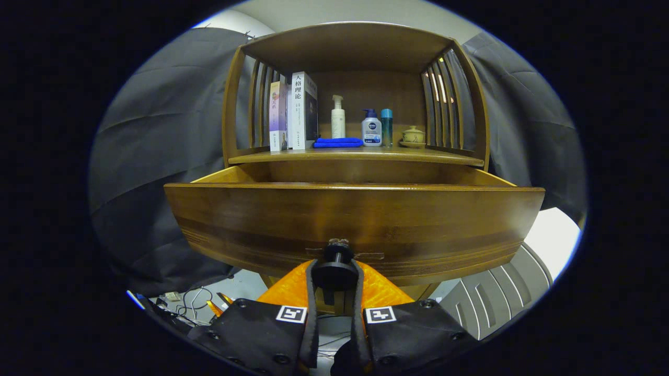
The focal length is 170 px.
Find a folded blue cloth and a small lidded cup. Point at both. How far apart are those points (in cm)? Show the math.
Folded blue cloth: at (337, 142), depth: about 44.5 cm
Small lidded cup: at (413, 136), depth: about 47.0 cm
Gap across the image: about 23.9 cm
Depth gap = 47.0 - 44.5 = 2.5 cm
Total distance = sqrt(gap across the image^2 + depth gap^2) = sqrt(23.9^2 + 2.5^2) = 24.0 cm
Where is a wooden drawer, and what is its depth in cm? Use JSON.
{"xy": [355, 219], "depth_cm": 14.2}
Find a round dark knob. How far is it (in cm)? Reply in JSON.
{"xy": [335, 271], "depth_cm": 11.2}
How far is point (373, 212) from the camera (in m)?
0.138
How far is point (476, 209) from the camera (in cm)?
12.8
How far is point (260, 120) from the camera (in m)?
0.412
